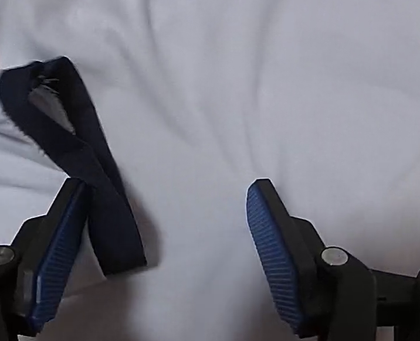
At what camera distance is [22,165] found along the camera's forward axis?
124 mm

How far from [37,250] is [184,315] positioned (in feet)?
0.181

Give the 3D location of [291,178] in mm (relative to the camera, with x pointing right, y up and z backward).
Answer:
(27, -3, -118)

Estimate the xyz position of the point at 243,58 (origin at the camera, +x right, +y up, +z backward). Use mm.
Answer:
(13, 42, -133)

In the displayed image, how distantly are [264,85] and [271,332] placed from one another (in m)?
0.086

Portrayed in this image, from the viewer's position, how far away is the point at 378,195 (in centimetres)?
11.2

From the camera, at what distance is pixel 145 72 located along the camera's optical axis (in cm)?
13.4

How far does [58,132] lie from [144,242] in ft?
0.160

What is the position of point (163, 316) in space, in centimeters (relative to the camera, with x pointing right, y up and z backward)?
(-1.4, -4.9, -11.1)

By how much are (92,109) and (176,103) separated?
0.107ft

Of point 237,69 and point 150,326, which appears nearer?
point 150,326

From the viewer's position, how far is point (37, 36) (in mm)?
139

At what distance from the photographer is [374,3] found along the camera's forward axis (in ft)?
0.433

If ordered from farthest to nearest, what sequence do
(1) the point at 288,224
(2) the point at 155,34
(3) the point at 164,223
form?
(2) the point at 155,34
(3) the point at 164,223
(1) the point at 288,224

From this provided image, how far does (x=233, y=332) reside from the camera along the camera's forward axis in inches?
4.26

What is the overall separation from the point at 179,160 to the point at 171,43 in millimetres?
50

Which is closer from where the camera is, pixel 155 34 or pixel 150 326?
pixel 150 326

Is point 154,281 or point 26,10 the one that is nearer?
point 154,281

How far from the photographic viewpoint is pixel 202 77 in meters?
0.132

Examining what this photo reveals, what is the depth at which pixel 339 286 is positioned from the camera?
0.075m

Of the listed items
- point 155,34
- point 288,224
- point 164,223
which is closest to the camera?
point 288,224

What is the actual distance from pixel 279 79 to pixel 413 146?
56 millimetres

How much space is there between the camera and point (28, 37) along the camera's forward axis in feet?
0.457
